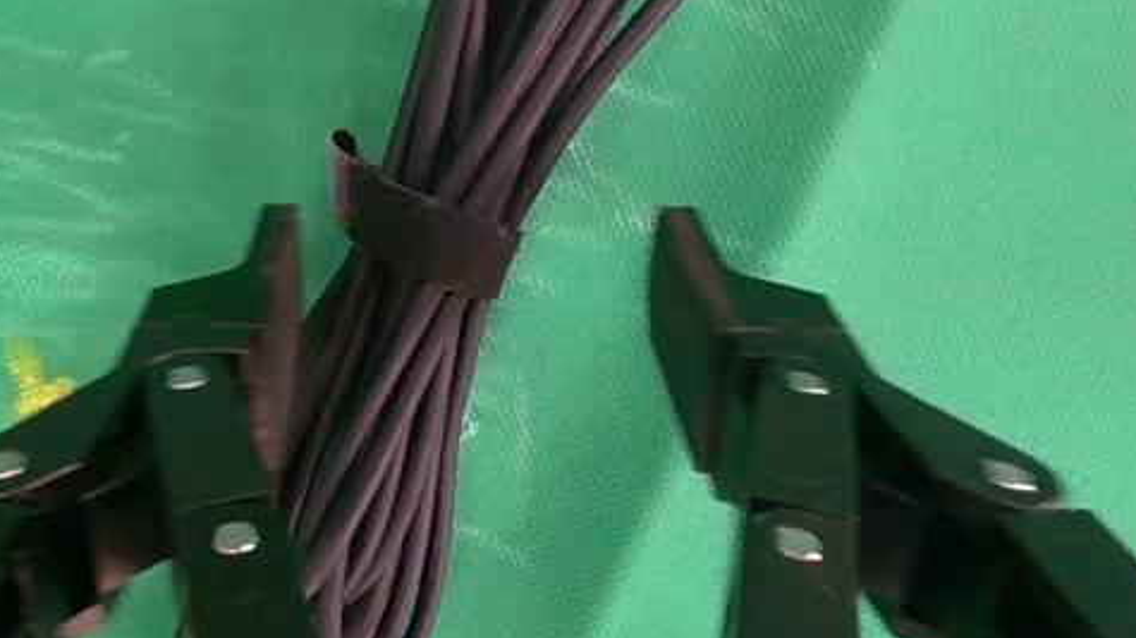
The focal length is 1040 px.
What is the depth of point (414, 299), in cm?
15.6
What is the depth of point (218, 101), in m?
0.172
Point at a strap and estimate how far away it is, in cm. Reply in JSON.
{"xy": [424, 230], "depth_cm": 15.1}
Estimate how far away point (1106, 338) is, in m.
0.185
